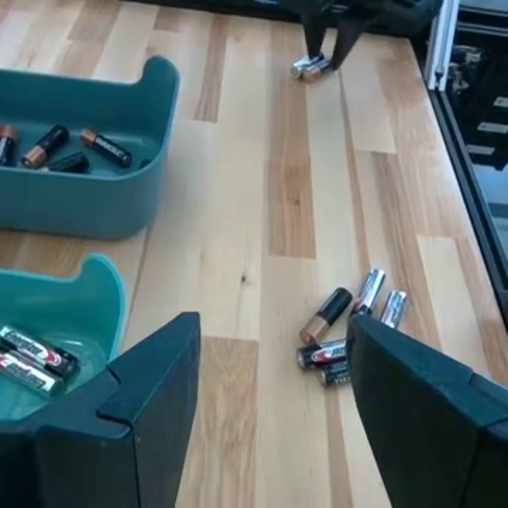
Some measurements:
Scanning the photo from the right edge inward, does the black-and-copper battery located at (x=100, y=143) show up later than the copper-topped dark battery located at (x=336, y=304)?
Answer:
Yes
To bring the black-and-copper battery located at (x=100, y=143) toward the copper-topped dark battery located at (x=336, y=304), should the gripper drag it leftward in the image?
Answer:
No
